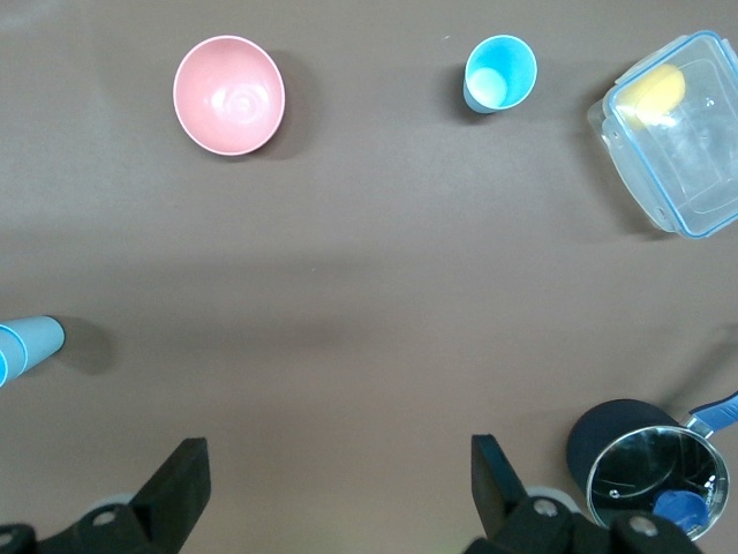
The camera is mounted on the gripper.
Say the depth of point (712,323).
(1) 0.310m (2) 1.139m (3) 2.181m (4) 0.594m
(4)
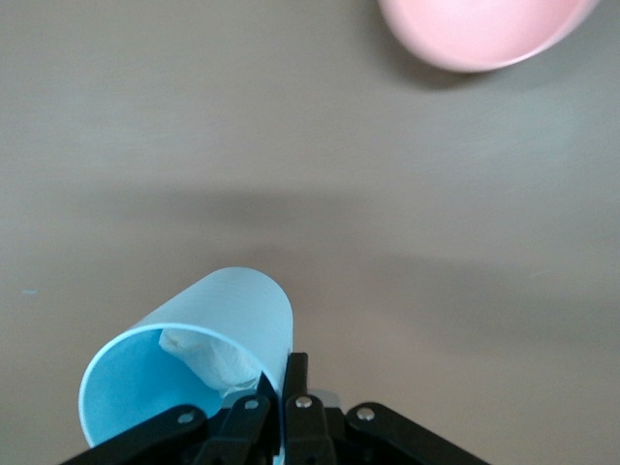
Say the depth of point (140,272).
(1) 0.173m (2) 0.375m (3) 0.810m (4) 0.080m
(2)
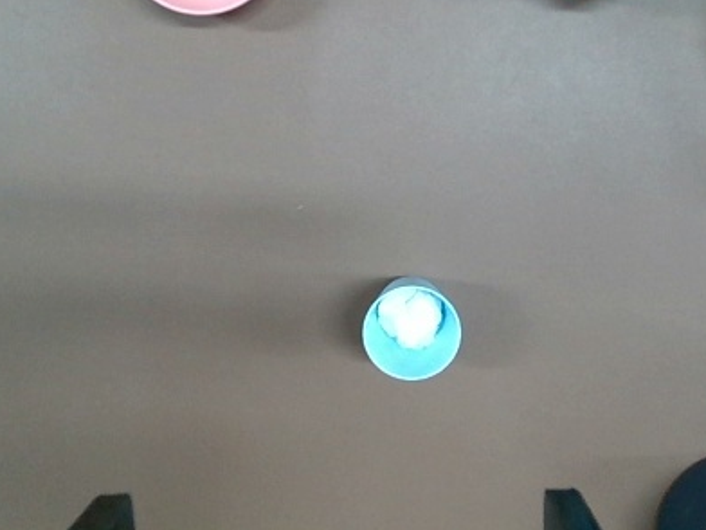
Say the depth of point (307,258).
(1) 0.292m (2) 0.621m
(2)
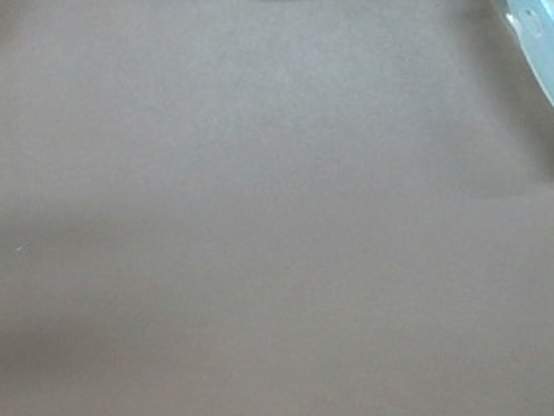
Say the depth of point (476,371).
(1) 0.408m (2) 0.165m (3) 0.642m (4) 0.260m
(3)
